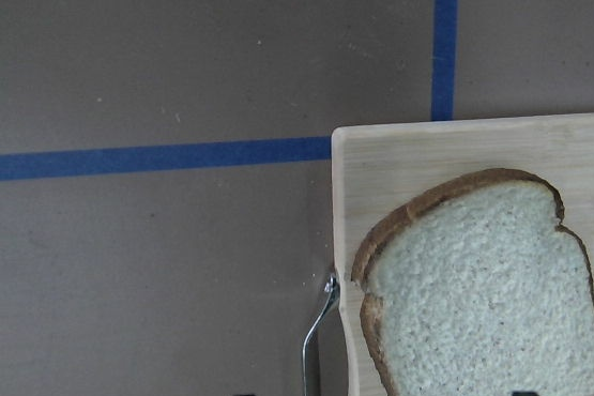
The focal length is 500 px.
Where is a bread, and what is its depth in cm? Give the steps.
Pixel: (478, 308)
Edge pixels: (373, 357), (589, 267)
Span in the image = √((589 − 373)² + (357 − 267)²) = 234 px
Actual span ≈ 10.3 cm
Depth = focal length × actual span / span in the image = 500 × 10.3 / 234 = 22.0 cm
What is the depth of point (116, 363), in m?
0.221
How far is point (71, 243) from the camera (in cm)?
20.1
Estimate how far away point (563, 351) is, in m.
0.233
